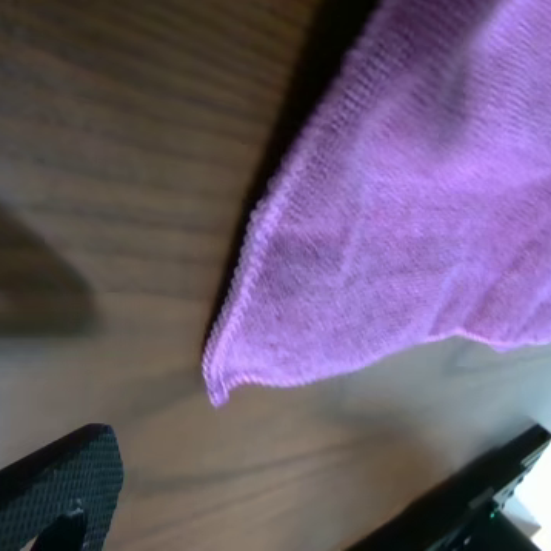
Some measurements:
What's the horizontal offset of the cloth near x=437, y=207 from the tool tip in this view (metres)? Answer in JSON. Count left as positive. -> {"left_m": -0.031}
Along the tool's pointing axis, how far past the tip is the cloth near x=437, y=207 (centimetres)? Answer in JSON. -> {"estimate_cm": 8.3}
